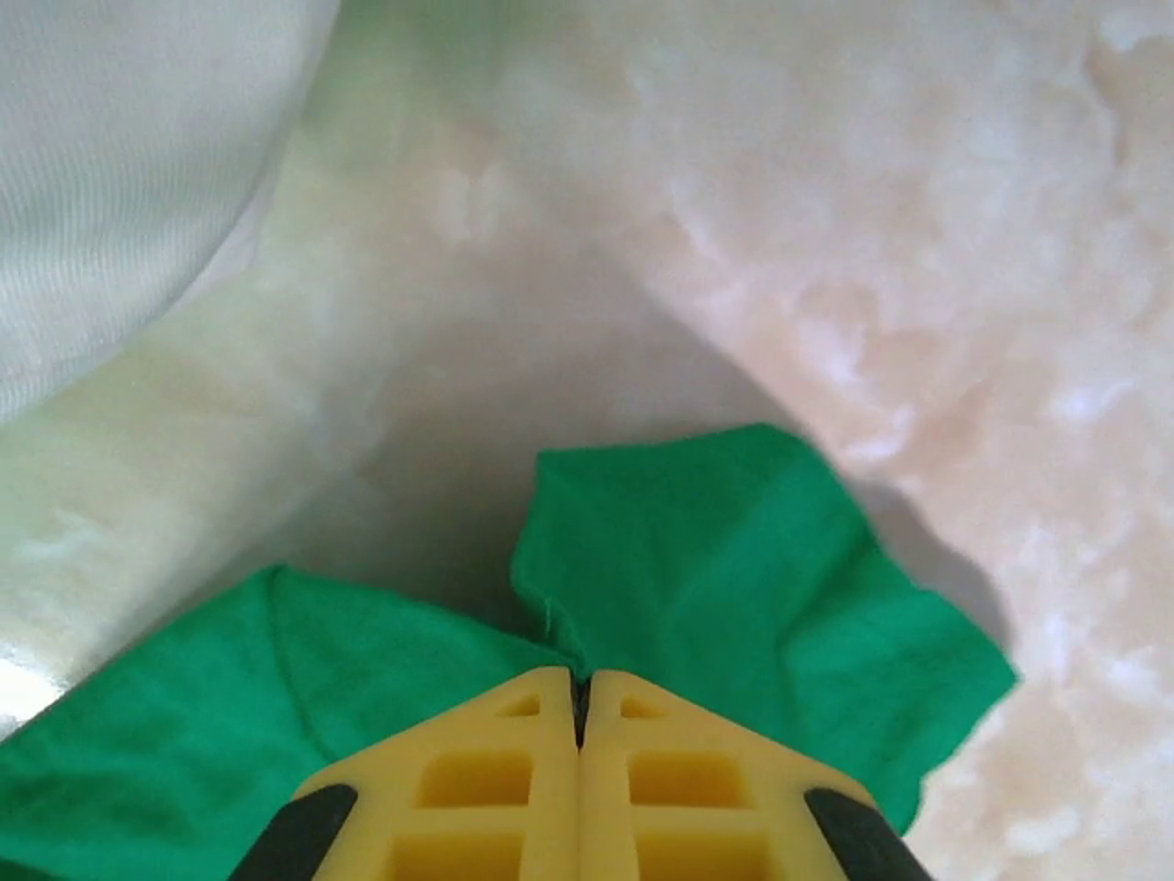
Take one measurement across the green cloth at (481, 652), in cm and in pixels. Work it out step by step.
Physical size ~ 21.4 cm
Endpoints: (89, 681), (962, 617)
Apparent size = sqrt((962 - 89)**2 + (681 - 617)**2) = 875 px
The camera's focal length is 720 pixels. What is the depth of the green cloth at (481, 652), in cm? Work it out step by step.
Depth = focal length * physical size / apparent size = 720 * 21.4 / 875 = 17.6 cm
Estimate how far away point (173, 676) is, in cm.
15.5
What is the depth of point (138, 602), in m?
0.162
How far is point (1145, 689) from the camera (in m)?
0.222
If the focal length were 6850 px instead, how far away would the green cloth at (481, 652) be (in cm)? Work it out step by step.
Depth = focal length * physical size / apparent size = 6850 * 21.4 / 875 = 167.5 cm
